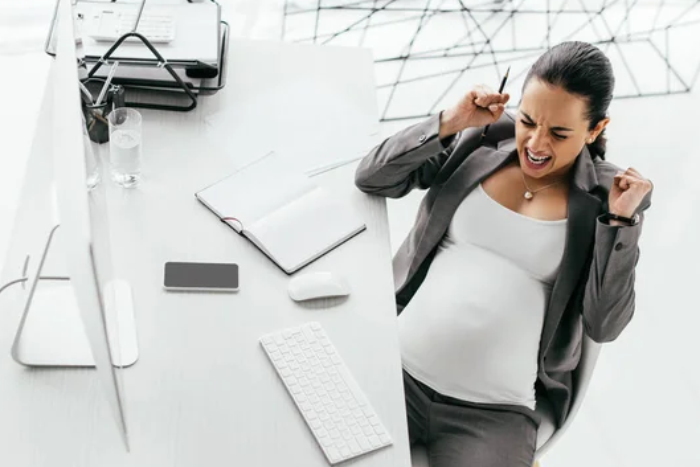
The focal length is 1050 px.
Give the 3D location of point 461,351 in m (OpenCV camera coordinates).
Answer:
(0.21, 0.22, 1.95)

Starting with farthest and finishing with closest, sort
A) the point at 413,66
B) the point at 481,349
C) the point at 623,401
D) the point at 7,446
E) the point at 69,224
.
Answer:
the point at 413,66 → the point at 623,401 → the point at 481,349 → the point at 7,446 → the point at 69,224

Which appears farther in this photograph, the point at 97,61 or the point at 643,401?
the point at 643,401

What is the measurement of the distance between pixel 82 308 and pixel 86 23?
1061 millimetres

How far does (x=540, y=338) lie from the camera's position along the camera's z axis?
200 centimetres

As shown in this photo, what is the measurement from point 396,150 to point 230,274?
0.39 metres

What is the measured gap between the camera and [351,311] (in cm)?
184

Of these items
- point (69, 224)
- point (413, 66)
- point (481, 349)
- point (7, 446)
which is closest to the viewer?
point (69, 224)

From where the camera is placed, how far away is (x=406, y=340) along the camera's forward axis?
201 cm

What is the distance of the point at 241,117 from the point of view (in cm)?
217

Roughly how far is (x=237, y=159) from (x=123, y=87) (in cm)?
28

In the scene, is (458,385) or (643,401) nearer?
(458,385)

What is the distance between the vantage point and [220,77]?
220 cm

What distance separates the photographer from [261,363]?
1732mm

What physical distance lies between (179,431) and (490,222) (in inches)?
28.3

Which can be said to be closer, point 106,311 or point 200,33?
point 106,311

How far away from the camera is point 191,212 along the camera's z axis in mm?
1958

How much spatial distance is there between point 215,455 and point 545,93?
32.9 inches

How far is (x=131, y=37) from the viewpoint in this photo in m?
2.15

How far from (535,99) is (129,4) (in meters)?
0.92

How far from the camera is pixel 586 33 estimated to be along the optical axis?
12.0 feet

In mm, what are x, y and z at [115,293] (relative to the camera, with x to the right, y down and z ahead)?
(-401, 102, 1798)

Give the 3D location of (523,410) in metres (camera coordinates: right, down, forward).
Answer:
(0.33, 0.33, 1.98)
